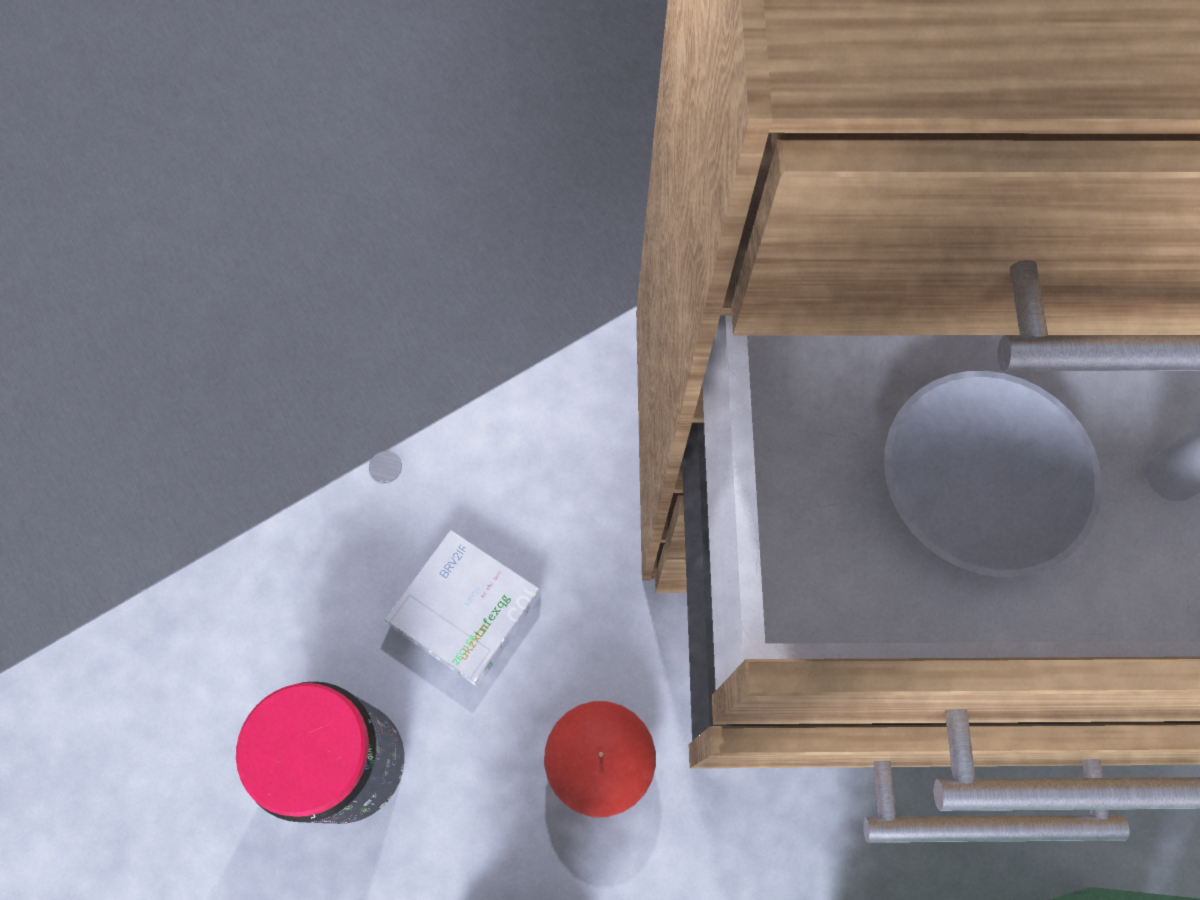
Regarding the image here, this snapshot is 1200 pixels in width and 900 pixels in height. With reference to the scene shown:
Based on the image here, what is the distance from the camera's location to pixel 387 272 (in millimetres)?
1670

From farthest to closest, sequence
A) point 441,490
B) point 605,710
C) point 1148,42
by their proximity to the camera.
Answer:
point 441,490 → point 605,710 → point 1148,42

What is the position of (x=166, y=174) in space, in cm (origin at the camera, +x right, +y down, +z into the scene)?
(-69.4, -44.1, 172.3)

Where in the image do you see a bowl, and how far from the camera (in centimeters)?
(993, 473), 48.0 centimeters

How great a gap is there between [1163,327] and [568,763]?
46.2cm

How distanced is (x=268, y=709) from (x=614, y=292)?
1.117 metres

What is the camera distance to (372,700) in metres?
0.779

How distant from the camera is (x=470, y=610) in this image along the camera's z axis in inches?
30.47

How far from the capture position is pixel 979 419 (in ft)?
1.592

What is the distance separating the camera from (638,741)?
2.337 feet

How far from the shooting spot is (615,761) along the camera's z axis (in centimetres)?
70.0

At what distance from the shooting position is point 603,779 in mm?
697

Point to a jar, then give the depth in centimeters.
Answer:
(319, 755), 63.5 centimeters

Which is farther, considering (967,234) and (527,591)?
(527,591)

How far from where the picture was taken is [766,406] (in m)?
0.494

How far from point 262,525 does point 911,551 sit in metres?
0.527

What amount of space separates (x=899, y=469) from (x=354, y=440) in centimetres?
121.1

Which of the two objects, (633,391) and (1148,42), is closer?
(1148,42)

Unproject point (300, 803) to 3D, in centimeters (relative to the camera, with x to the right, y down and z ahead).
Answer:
(-17.4, 20.6, 62.6)
